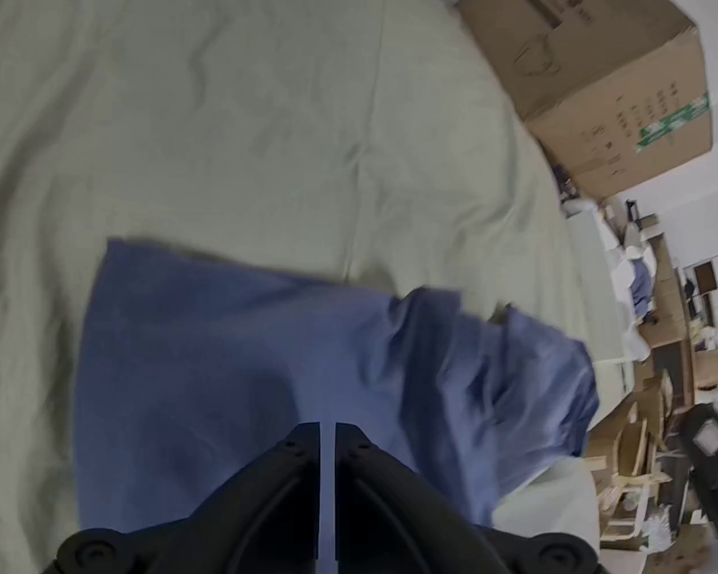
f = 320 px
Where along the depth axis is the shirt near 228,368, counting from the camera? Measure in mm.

Estimated at 130 millimeters.

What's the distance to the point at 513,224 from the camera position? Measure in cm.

The camera is 36.5 centimeters from the point at 513,224.

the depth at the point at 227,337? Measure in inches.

Approximately 5.2 inches.

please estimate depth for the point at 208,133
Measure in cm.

16.4 centimeters.

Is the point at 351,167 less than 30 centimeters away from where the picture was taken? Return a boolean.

True

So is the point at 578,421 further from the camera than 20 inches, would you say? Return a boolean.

False

